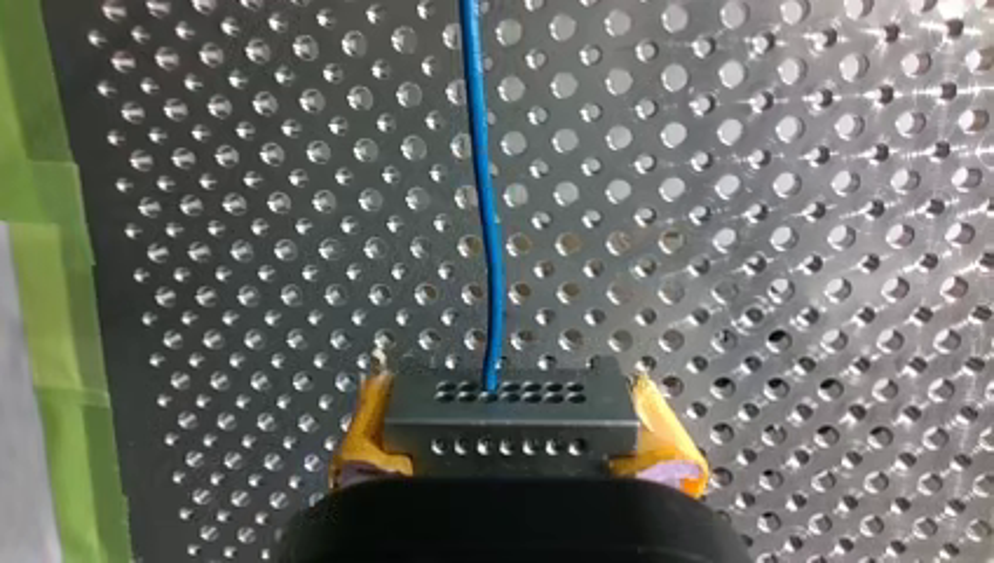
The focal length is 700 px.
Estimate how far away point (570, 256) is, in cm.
28.1
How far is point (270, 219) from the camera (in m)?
0.298
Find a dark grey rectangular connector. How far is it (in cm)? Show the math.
Location: (547, 428)
Opposite edges: (385, 420), (636, 417)
Size in the image = sqrt((636 - 385)^2 + (420 - 417)^2) = 251 px
Real size: about 4.0 cm
Depth = focal length * real size / size in the image = 700 * 4.0 / 251 = 11.2 cm
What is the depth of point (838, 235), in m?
0.265
